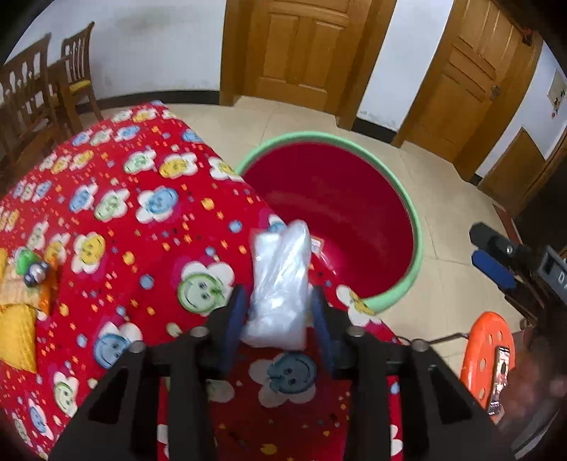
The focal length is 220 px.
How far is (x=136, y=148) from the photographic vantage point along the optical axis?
0.194m

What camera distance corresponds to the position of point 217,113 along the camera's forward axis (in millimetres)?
1288

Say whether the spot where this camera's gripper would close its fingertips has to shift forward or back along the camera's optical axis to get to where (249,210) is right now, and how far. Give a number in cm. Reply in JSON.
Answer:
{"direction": "forward", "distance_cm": 3.3}

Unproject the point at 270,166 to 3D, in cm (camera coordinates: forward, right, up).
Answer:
(28.6, -1.5, 9.3)

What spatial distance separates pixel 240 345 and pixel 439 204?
1475 millimetres

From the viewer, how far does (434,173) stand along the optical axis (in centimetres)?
132.9

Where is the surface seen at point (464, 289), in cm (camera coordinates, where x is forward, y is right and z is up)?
(80.1, 94.8, -28.6)

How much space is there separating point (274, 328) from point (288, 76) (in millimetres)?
1719

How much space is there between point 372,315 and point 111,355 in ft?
0.573

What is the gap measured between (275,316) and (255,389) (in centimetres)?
4.5

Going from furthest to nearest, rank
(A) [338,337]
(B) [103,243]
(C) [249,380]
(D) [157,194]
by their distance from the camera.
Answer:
1. (D) [157,194]
2. (B) [103,243]
3. (C) [249,380]
4. (A) [338,337]

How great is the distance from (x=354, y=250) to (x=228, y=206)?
0.293 m

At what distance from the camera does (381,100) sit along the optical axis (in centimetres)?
115.7

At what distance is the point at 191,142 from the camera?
205 millimetres

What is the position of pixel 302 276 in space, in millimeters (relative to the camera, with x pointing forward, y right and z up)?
(123, 12, -24)

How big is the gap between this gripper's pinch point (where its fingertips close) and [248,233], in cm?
4.8

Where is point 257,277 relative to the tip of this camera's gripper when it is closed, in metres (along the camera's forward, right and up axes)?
(-0.004, -0.014, 0.010)

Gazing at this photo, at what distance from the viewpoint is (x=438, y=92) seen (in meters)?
1.074

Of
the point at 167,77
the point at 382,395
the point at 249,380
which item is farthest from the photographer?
the point at 167,77

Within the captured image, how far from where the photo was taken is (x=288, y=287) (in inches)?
4.67

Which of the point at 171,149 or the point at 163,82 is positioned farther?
the point at 163,82

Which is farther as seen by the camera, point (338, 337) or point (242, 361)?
point (242, 361)

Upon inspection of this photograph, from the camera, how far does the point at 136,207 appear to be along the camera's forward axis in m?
0.150

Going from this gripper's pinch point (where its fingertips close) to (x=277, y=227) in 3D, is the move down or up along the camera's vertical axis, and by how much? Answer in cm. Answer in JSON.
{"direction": "up", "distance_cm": 4.0}

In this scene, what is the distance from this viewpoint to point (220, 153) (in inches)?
41.69

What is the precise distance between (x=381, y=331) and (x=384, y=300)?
54mm

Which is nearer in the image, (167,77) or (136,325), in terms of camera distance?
(136,325)
